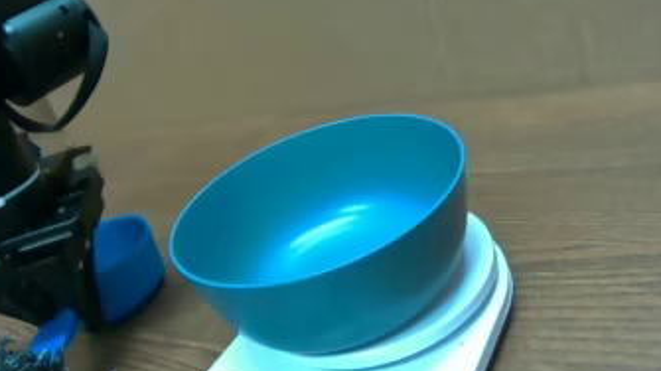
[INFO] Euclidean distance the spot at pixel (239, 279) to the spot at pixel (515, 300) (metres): 0.166
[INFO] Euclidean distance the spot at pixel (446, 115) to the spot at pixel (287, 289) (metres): 0.401
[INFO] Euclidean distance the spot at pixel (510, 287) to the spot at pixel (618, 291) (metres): 0.061
